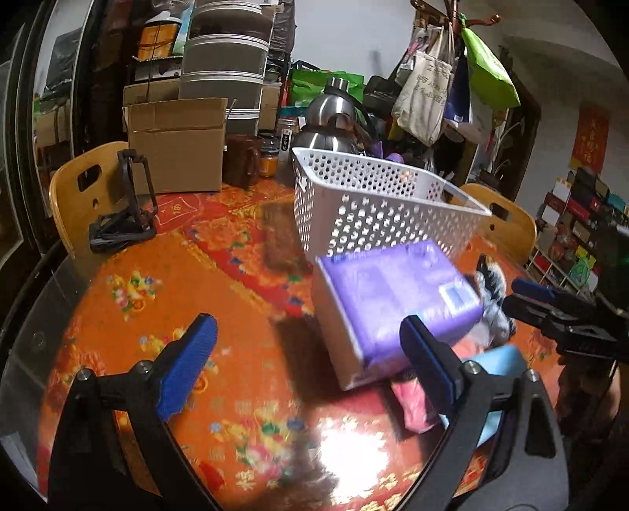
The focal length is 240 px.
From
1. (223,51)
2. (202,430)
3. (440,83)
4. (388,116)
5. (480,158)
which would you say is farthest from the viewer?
(480,158)

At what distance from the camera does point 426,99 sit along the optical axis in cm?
75.5

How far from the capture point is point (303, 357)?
0.208 metres

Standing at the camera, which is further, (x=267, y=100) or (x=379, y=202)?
(x=267, y=100)

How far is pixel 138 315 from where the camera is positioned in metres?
0.202

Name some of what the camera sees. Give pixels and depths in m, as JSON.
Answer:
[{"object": "steel kettle", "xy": [334, 118], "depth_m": 0.469}, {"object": "purple-and-white tissue pack", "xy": [393, 311], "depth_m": 0.147}, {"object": "black stand", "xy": [126, 212], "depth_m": 0.286}, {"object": "pink bag", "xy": [413, 405], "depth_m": 0.159}, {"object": "brown mug", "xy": [242, 159], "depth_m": 0.487}, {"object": "white perforated basket", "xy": [377, 204], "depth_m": 0.253}]

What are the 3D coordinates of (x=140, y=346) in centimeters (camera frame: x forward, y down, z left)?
(17.5, 9.3, 15.9)

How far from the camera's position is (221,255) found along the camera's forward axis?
12.32 inches

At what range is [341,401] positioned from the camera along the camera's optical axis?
0.574ft

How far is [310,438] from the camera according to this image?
0.144m

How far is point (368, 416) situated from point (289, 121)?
2.225 ft

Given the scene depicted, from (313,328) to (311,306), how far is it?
0.099ft

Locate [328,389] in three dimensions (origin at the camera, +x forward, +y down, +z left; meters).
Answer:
(0.184, 0.122, -0.018)

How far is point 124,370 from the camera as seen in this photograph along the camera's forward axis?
0.490 feet

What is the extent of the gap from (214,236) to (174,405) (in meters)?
0.309

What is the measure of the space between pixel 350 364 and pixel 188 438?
13.7 cm

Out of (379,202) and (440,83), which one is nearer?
(379,202)

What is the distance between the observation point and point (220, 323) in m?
0.223
